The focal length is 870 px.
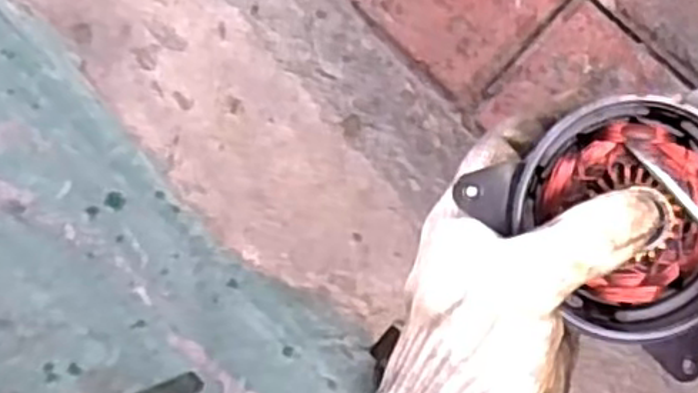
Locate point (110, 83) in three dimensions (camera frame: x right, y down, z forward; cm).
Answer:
(-15.8, -7.9, 64.3)

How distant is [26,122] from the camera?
0.641 metres

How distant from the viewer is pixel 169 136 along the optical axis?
2.050ft

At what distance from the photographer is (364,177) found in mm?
577

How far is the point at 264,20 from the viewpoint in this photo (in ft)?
1.996

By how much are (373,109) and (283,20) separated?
0.294ft

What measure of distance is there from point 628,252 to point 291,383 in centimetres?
31.5

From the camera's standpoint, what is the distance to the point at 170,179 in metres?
0.622

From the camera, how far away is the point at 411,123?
56.8 cm

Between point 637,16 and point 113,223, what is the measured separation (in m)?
0.366

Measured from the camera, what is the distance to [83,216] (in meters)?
0.622

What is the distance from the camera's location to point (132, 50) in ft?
2.102

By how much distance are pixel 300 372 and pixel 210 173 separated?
0.144 metres

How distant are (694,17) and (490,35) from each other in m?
0.132

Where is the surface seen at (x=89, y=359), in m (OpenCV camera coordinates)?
(-0.153, 0.098, 0.597)

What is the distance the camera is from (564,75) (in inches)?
21.00

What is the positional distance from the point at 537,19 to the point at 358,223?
17.6cm

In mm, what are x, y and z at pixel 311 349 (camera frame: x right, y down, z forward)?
(-20, 96, 585)
